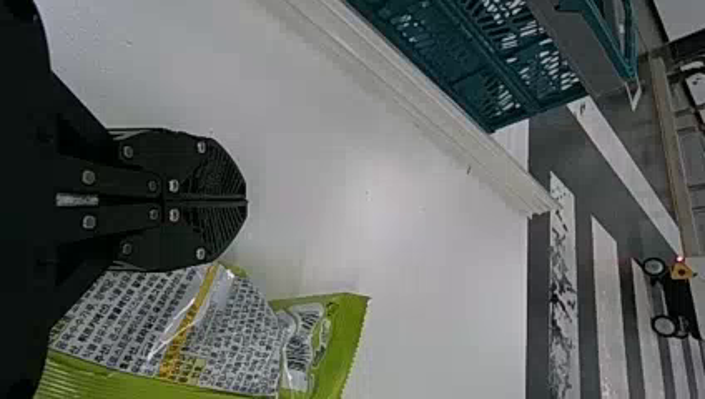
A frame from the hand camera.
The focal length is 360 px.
(1) Between the surface at (662,288) and the surface at (657,87), what's closest to the camera?
(A) the surface at (662,288) (B) the surface at (657,87)
Solution: (A)
(2) Tell me how far into the scene the surface at (614,201) sits, measured from the camera.
(A) 594 cm (B) 1833 cm (C) 1044 cm (D) 338 cm
Solution: (D)
(3) Which is farther out, the surface at (426,201) or the surface at (581,173)?
(A) the surface at (426,201) (B) the surface at (581,173)
Solution: (B)
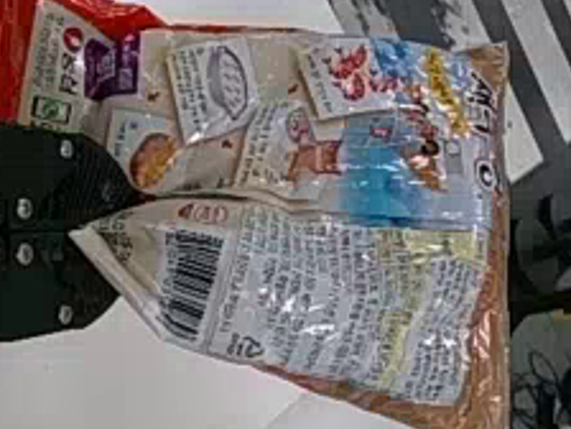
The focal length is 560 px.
(4) Between the surface at (567,220) and the surface at (322,3), what's closest to the camera?
(A) the surface at (567,220) (B) the surface at (322,3)
Solution: (B)
(5) Tell me how far into the scene the surface at (87,351) sits, measured from the camera.
(A) 30 cm (B) 5 cm (C) 10 cm (D) 17 cm
Solution: (A)
(6) Which is farther out, the surface at (184,21) or the surface at (562,70)?
(A) the surface at (562,70) (B) the surface at (184,21)
Solution: (A)
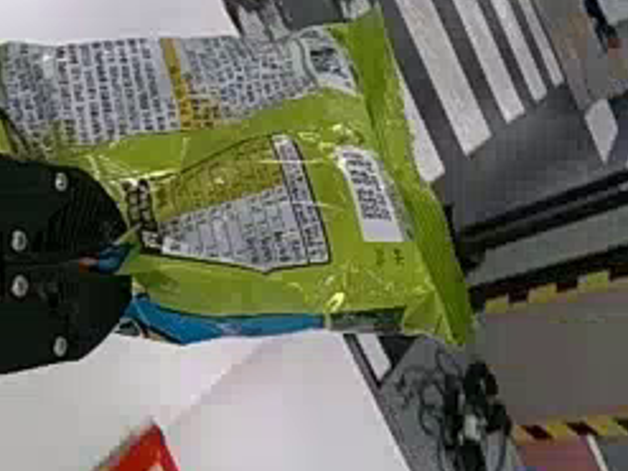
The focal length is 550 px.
(7) Between the surface at (563,370) and the surface at (621,26), what's closest to the camera?
(A) the surface at (621,26) (B) the surface at (563,370)
Solution: (B)
(8) Tell me how far into the scene the surface at (375,393) sits, measured from the camera.
(A) 265 cm (B) 179 cm
Solution: (B)
(9) Which is farther out, the surface at (545,184) or the surface at (580,459)?
(A) the surface at (545,184) (B) the surface at (580,459)
Solution: (A)
